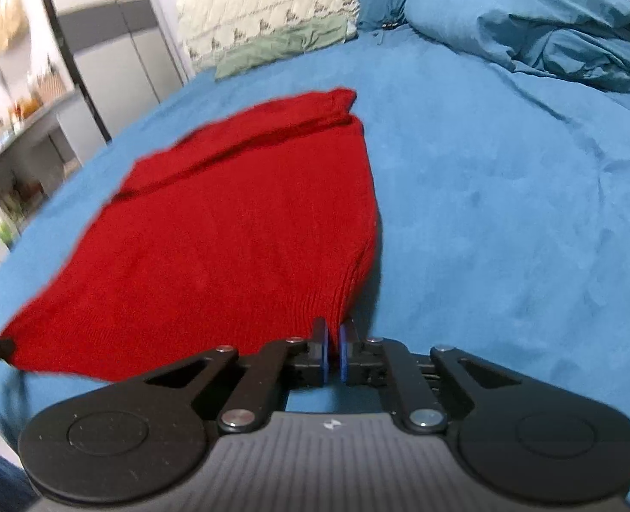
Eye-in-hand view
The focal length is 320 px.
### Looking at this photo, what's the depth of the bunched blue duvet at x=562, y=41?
32.9 cm

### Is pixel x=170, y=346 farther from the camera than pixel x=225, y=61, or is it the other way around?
pixel x=225, y=61

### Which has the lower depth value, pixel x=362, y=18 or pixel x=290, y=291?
pixel x=290, y=291

